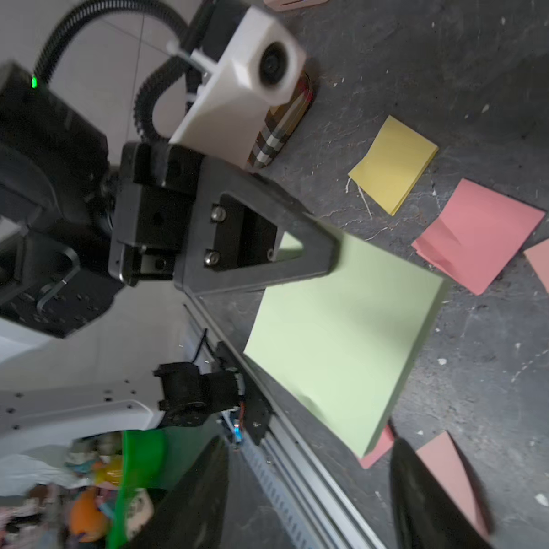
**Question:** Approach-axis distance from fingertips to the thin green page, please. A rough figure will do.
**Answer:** 53 millimeters.

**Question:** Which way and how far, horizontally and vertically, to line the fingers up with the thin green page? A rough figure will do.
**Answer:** Right: 13 millimeters, then up: 4 millimeters.

